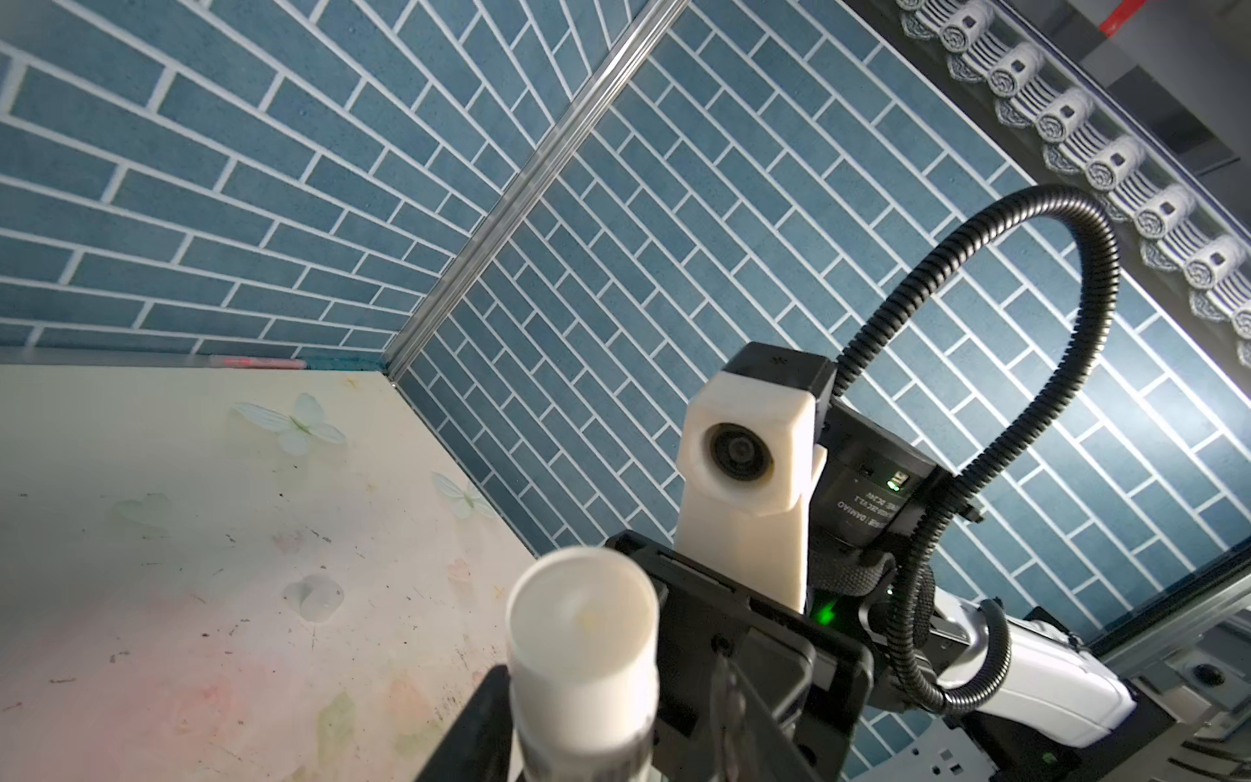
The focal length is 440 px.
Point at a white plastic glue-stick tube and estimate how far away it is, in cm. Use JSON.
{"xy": [584, 609], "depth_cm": 6.7}
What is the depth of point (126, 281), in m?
0.40
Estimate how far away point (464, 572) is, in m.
0.56
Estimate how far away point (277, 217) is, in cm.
45.6
